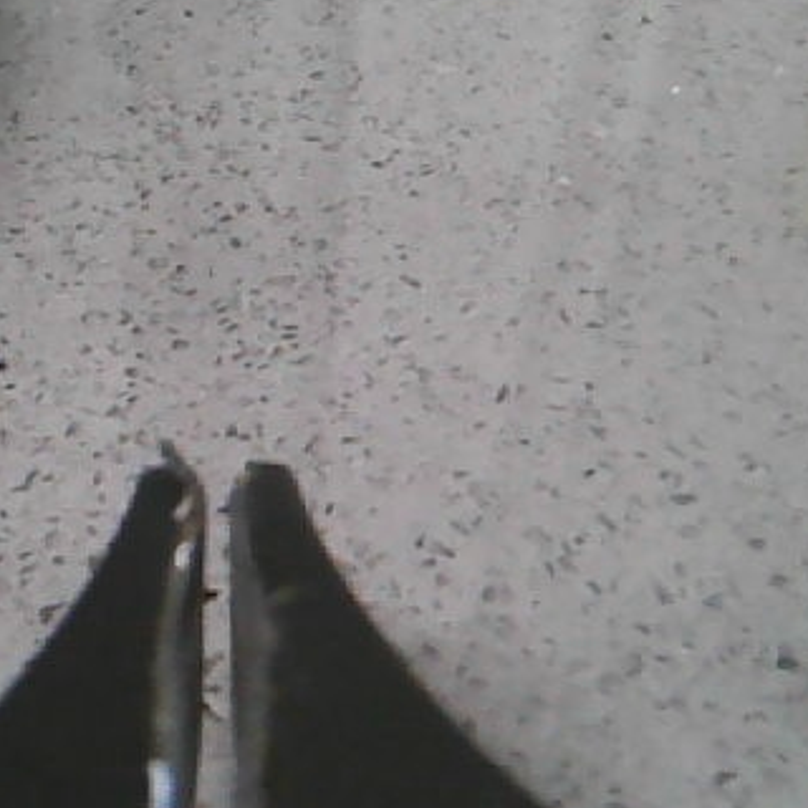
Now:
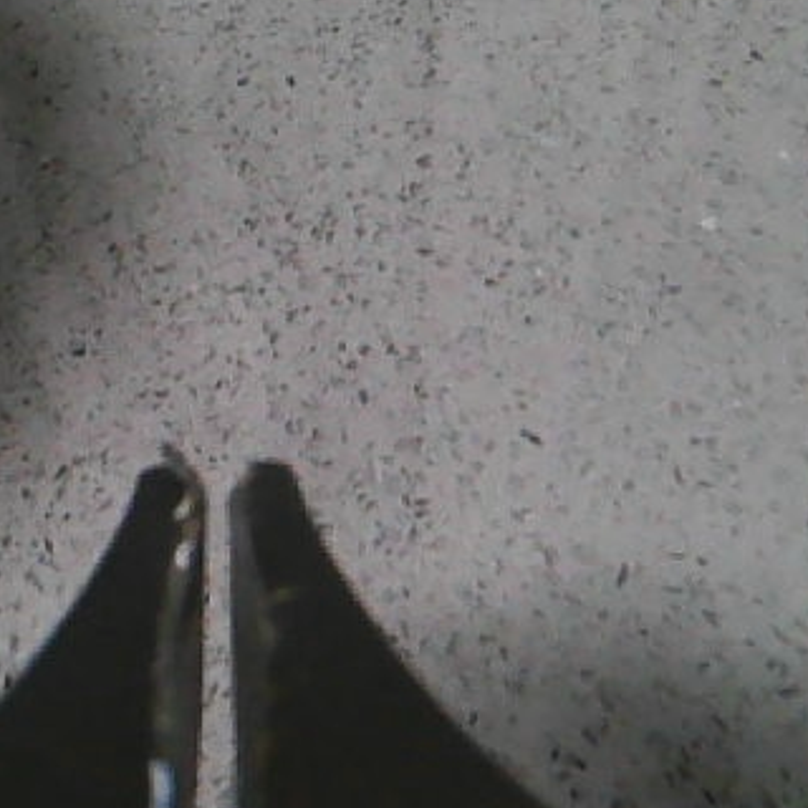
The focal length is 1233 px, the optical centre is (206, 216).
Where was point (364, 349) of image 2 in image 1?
[244, 209]
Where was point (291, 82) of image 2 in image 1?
[189, 14]
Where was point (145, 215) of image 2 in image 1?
[22, 98]
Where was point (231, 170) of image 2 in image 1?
[118, 71]
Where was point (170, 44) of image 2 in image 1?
out of view
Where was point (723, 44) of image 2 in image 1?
[615, 12]
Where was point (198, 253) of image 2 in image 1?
[74, 128]
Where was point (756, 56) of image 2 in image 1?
[647, 22]
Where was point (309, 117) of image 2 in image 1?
[203, 39]
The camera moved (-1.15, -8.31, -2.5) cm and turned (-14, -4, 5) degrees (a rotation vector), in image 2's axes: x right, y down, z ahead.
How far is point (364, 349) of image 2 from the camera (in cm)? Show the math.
Same point in image 1: (244, 209)
Lens distortion: small
Corrected for the turn = (244, 209) rotated by (14, 4, -5) degrees = (319, -107)
Disparity in y = -107 − 349 = -456 px
Pixels from centre = -107 − 216 = -323 px
Depth = (focal length × move down − pixels from centre × move ahead) / disparity = (1233 × (-8.31) − (-323) × (-2.5)) / (-456) = (-10246.23 − 807.5) / (-456) = -11053.73 / (-456) = 24.2 cm
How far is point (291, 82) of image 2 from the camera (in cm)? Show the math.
Same point in image 1: (189, 14)
Lens distortion: small
Corrected for the turn = (189, 14) rotated by (14, 4, -5) degrees = (245, -317)
Disparity in y = -317 − 82 = -399 px
Pixels from centre = -317 − 216 = -533 px
Depth = (focal length × move down − pixels from centre × move ahead) / disparity = (1233 × (-8.31) − (-533) × (-2.5)) / (-399) = (-10246.23 − 1332.5) / (-399) = -11578.73 / (-399) = 29.0 cm
